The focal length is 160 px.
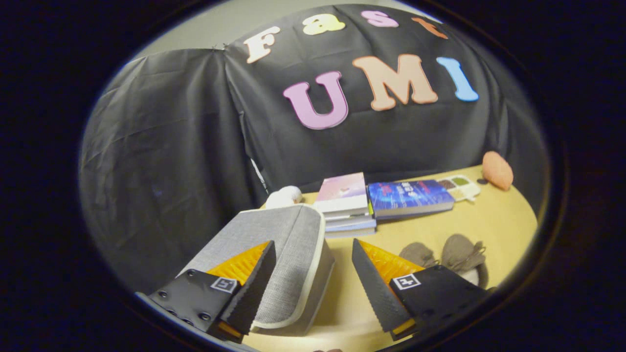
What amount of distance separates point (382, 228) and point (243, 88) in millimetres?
1069

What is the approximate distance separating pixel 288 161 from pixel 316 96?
0.446 m

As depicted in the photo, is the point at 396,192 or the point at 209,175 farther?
the point at 209,175

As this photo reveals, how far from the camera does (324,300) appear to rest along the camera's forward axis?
25.2cm

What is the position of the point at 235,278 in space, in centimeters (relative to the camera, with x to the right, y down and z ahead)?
(-5.1, 6.8, 7.2)

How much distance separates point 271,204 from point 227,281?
56.5cm

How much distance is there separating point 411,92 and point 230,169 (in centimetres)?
103.0

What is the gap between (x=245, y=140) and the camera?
2.889 feet

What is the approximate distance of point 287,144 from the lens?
0.867 meters

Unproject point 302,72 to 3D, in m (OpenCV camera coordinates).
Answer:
(-0.077, -0.642, 0.630)

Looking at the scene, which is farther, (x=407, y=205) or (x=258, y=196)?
(x=258, y=196)

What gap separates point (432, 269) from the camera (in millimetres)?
66

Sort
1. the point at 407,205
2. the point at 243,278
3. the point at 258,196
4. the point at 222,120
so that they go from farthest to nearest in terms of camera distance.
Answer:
the point at 258,196 > the point at 222,120 > the point at 407,205 > the point at 243,278

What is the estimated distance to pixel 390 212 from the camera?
0.410 meters

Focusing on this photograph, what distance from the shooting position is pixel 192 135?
0.549 metres

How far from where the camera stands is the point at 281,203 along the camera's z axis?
1.975 feet

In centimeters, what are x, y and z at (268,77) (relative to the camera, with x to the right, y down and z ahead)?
(-28.0, -67.9, 68.5)

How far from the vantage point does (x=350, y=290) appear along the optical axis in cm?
26.4

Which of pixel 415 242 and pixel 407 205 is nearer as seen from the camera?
pixel 415 242

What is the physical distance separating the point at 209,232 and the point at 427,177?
105.6 centimetres

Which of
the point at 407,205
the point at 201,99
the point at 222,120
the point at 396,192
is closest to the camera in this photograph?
the point at 407,205

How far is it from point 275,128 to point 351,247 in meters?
0.783

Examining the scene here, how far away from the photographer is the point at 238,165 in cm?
83.5
